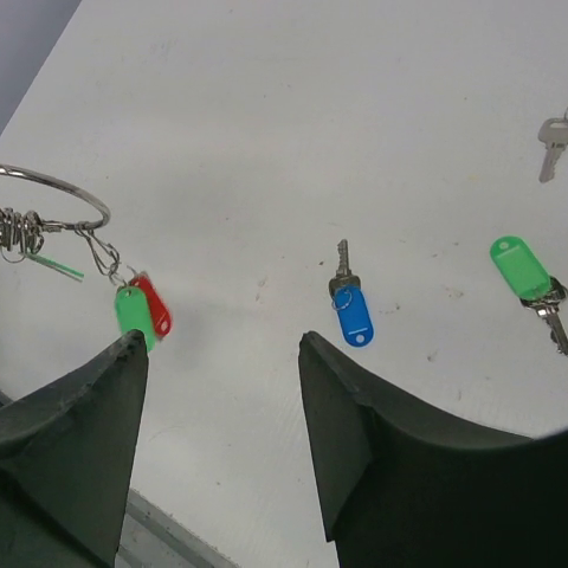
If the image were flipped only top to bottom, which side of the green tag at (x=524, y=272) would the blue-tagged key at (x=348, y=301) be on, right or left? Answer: Left.
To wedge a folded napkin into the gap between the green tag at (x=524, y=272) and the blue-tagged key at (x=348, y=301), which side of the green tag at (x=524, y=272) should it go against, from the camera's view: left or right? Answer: Left.
